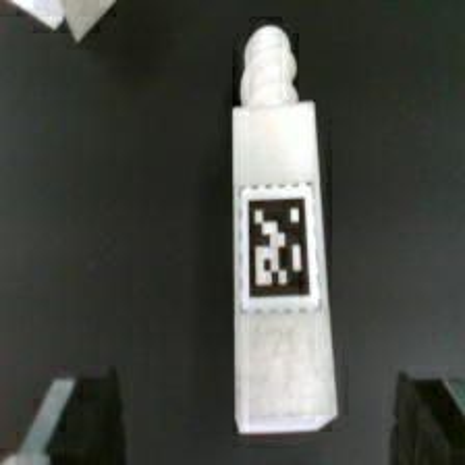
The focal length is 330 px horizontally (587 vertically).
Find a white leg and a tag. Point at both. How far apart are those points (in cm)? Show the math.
White leg: at (277, 146), depth ~ 11.6 cm
Tag: at (279, 245), depth ~ 10.5 cm
Offset in the image plane ~ 2.0 cm
Depth offset = 11.6 - 10.5 = 1.1 cm
Total distance = sqrt(offset in the image plane**2 + depth offset**2) = sqrt(2.0**2 + 1.1**2) = 2.3 cm
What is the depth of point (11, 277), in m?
0.142
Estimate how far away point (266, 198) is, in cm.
11.0
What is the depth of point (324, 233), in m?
0.143
